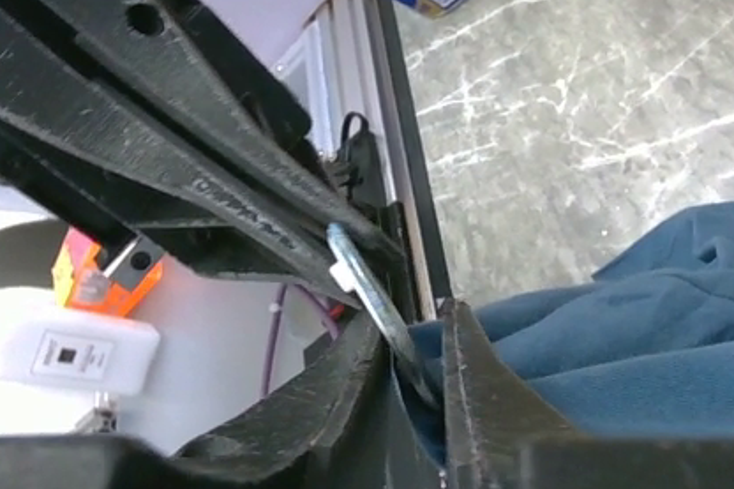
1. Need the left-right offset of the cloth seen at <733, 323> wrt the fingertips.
From here, 13.1 centimetres right.
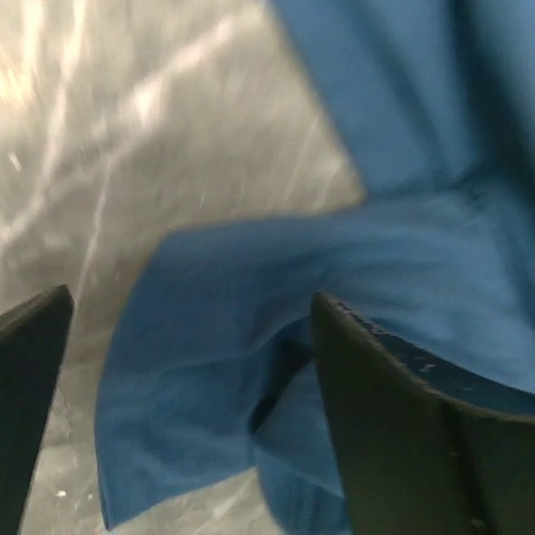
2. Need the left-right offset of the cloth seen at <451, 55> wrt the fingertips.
From here, 10.0 centimetres right.
